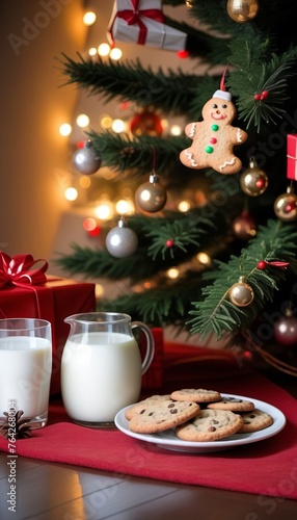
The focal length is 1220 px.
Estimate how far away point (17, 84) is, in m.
2.093
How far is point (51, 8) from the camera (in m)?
2.140
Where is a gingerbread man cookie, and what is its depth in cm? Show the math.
Position in the image: (214, 137)
Opposite edges: (209, 166), (223, 91)
Size in pixels = sqrt((223 - 209)**2 + (166 - 91)**2) = 76 px
Real size ~ 10.7 cm
Distance from the camera = focal length * real size / size in pixels = 1220 * 10.7 / 76 = 171.8 cm
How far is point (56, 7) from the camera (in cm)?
215.8
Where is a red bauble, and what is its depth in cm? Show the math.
Position in the image: (146, 124)
Opposite edges: (130, 123), (161, 124)
Size in pixels = sqrt((161 - 130)**2 + (124 - 123)**2) = 31 px
Real size ~ 5.4 cm
Distance from the camera = focal length * real size / size in pixels = 1220 * 5.4 / 31 = 212.5 cm
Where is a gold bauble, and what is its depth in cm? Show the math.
Position in the image: (151, 196)
Opposite edges: (149, 212), (154, 175)
Size in pixels = sqrt((154 - 149)**2 + (212 - 175)**2) = 37 px
Real size ~ 5.7 cm
Distance from the camera = focal length * real size / size in pixels = 1220 * 5.7 / 37 = 187.9 cm
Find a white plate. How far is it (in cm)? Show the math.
Position in the image: (214, 445)
Opposite edges: (120, 431), (282, 426)
Size in pixels = sqrt((282 - 120)**2 + (431 - 426)**2) = 162 px
Real size ~ 19.7 cm
Distance from the camera = focal length * real size / size in pixels = 1220 * 19.7 / 162 = 148.4 cm
